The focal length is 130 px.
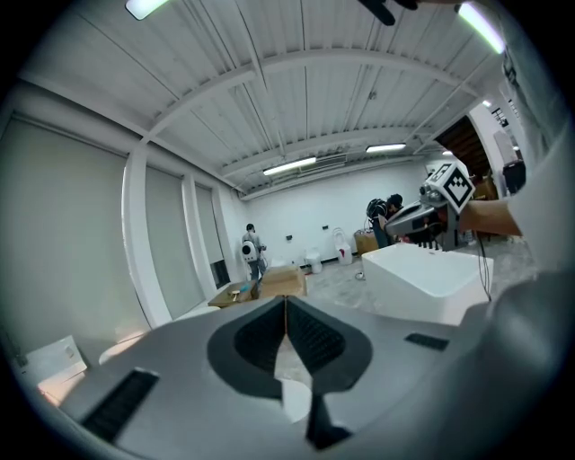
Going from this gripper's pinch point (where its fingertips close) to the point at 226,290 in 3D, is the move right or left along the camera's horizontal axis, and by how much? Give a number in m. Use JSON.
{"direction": "left", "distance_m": 0.884}

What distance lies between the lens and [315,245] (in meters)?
3.846

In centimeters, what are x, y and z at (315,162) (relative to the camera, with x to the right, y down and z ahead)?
(76.1, -175.9, 323.2)

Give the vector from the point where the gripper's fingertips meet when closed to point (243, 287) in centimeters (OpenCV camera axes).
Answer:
(-62.8, 76.3, 170.6)

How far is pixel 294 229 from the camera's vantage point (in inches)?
154.29

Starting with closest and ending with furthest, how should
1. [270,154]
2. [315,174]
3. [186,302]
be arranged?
[186,302]
[270,154]
[315,174]

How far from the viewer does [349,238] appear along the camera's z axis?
372.2 centimetres

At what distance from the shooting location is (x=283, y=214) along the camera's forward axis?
3.951m

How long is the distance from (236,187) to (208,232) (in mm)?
1489

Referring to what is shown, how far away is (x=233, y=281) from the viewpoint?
2686 mm

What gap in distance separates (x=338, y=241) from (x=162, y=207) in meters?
3.826

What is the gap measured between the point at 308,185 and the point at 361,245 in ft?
7.420

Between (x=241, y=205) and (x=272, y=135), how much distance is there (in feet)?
7.303

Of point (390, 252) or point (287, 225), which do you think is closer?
point (390, 252)

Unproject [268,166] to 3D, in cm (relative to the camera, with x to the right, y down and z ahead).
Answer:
(-43.9, -155.7, 311.2)

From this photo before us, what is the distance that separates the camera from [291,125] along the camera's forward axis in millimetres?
1925

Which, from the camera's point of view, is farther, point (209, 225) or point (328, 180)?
point (328, 180)

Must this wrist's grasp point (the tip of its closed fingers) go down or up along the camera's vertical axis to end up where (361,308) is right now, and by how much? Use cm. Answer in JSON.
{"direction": "down", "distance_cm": 91.0}

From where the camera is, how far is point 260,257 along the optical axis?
9.381 feet

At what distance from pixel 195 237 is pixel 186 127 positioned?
1.600m

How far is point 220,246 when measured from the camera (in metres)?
2.684

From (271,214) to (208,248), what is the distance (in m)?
2.121

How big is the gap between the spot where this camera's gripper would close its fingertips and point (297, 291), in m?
1.542

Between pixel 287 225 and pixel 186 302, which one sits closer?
pixel 186 302

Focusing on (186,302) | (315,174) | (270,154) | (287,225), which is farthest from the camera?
(287,225)

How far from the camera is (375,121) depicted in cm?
203.5

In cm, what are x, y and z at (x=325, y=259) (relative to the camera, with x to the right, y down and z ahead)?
(114.8, 84.2, 381.0)
